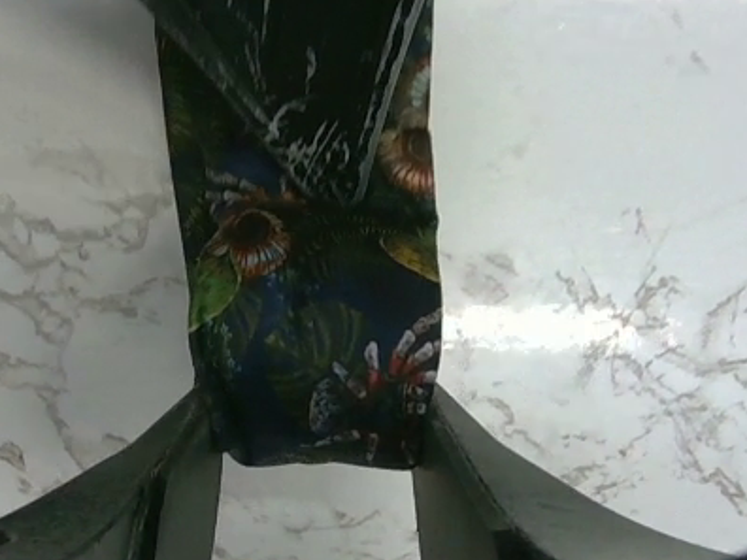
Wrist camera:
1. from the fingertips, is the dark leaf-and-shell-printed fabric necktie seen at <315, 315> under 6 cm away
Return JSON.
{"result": true}
